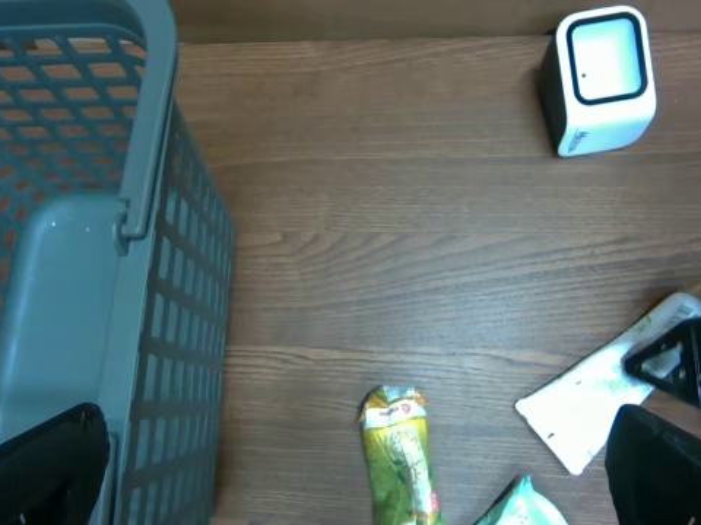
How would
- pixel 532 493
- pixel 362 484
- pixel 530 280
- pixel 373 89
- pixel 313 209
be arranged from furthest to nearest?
pixel 373 89 → pixel 313 209 → pixel 530 280 → pixel 362 484 → pixel 532 493

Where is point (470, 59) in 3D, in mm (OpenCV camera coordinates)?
(144, -244, 566)

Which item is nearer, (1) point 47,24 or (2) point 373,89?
(1) point 47,24

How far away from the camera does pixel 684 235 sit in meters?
0.49

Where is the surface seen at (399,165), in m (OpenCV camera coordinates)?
(0.055, -0.109, 0.534)

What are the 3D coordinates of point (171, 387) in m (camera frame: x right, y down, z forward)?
(-0.117, 0.082, 0.310)

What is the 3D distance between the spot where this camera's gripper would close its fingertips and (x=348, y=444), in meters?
0.39

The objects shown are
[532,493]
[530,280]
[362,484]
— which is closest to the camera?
[532,493]

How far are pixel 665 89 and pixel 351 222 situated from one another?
1.283 feet

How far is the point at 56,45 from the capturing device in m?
0.33

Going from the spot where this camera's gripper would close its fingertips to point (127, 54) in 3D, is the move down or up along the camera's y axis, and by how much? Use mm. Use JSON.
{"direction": "up", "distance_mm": 171}

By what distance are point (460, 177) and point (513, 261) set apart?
0.359ft

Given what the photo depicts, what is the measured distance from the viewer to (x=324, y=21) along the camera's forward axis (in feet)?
1.85

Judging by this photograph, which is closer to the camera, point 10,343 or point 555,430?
point 555,430

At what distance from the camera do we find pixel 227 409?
0.47 meters

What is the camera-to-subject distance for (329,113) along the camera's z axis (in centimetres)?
55.9

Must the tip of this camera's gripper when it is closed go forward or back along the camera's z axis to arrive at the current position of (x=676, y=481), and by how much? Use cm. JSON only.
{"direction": "back", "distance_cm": 2.4}

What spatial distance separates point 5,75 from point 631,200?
584 mm

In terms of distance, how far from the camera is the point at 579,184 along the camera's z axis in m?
0.51

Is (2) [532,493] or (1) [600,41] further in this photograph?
(1) [600,41]

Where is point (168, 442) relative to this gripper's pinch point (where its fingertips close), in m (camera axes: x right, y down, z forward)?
(-0.118, 0.084, 0.214)

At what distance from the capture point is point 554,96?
1.638 feet

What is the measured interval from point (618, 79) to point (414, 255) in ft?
0.88

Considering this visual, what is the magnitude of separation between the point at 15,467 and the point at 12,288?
507 millimetres

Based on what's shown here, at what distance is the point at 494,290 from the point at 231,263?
0.27m

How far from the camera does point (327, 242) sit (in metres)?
0.51

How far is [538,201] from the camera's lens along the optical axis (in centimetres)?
51.0
